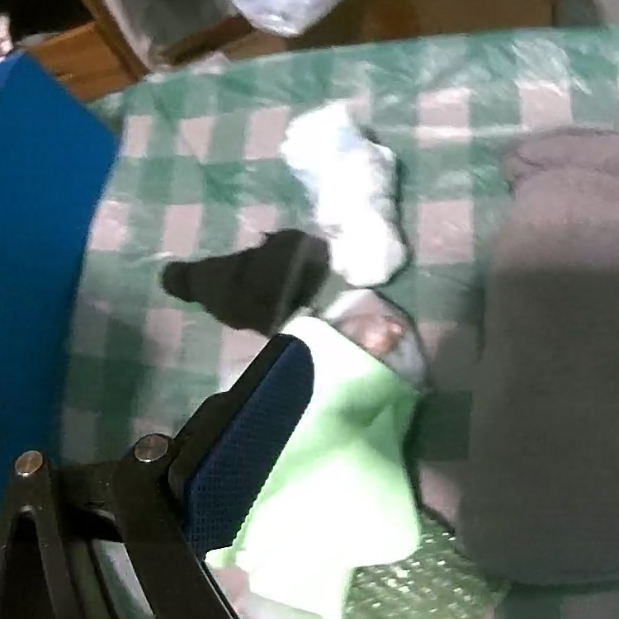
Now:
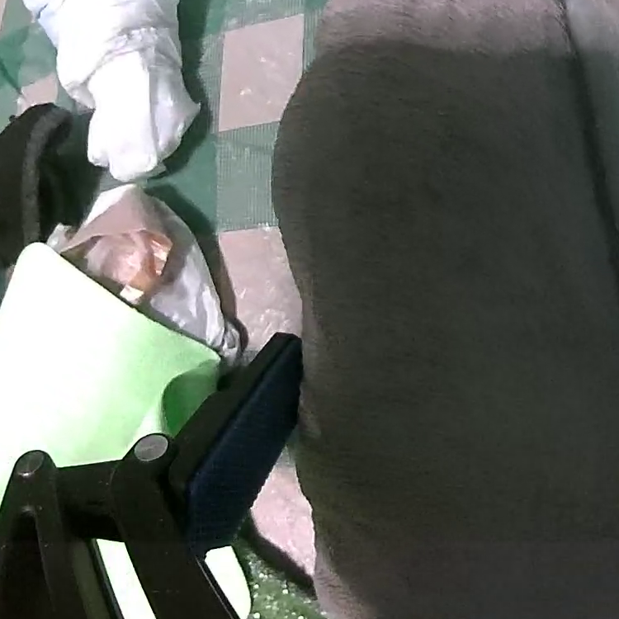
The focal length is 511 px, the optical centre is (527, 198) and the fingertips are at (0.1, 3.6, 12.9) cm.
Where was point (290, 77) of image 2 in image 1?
[466, 237]
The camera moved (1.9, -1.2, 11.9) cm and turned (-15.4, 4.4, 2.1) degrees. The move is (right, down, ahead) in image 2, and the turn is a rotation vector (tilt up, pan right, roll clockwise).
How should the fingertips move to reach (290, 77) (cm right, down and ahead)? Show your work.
Same point in image 1: (466, 237)
Lens distortion: too large to triangulate
Depth ≈ 14.0 cm
Right of the camera ≈ -7.2 cm
Down from the camera ≈ -3.7 cm
Offset = (right, down, depth) − fingertips = (-7.2, -3.7, 14.0) − (0.1, 3.6, 12.9) = (-7.3, -7.3, 1.1) cm
Is that point where the fingertips would close? no
